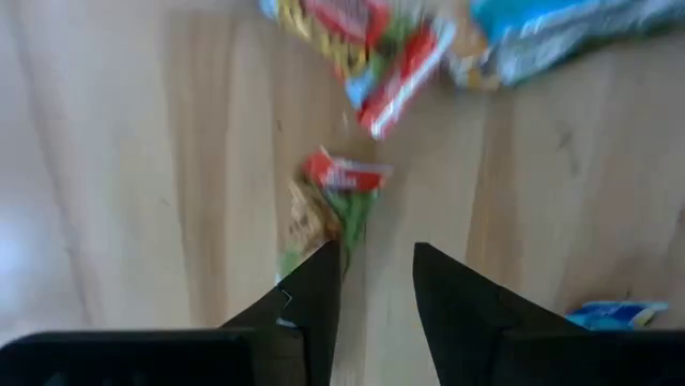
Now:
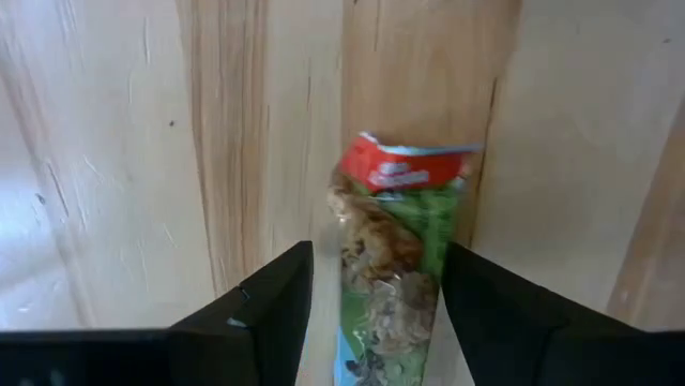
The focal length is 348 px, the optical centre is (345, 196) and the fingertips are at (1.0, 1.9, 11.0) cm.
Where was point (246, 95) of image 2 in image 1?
[212, 187]
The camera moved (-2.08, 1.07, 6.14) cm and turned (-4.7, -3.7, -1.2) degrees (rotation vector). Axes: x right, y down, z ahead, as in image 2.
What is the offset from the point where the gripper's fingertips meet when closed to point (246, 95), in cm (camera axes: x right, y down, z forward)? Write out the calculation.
Match in image 1: (212, 187)
Lens distortion: small
Corrected for the turn = (212, 187) rotated by (4.7, 3.7, 1.2) degrees = (237, 156)
Shift in y = 156 - 95 = 61 px
Pixels from centre = 156 - 196 = -40 px
Depth = (focal length × move down - pixels from centre × move ahead) / shift = (348 × 1.07 - (-40) × 6.14) / 61 = (372.36 - (-245.6)) / 61 = 617.96 / 61 = 10.1 cm
Right of the camera = (x - centre x) × depth / focal length = (246 - 345) × 10.1 / 348 = -2.9 cm
Down from the camera = (y - centre y) × depth / focal length = (95 - 196) × 10.1 / 348 = -2.9 cm
Offset = (right, down, depth) - fingertips = (-2.9, -2.9, 10.1) - (1.0, 1.9, 11.0) = (-3.9, -4.8, -0.9) cm
Between the fingers? no
